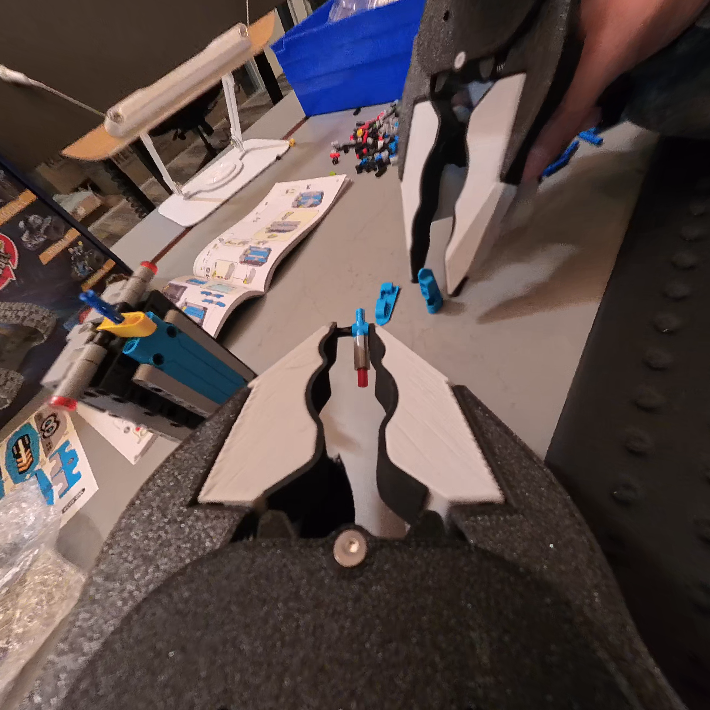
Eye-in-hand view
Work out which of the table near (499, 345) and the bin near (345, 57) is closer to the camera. The table is in front.
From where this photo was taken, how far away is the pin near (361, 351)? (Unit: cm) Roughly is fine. The pin near (361, 351) sits about 14 centimetres away.
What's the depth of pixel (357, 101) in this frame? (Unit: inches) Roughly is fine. About 19 inches.
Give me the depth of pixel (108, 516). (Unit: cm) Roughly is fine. Approximately 21 centimetres.
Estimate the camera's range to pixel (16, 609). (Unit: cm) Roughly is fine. 16 centimetres.
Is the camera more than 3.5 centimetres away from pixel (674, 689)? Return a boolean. true
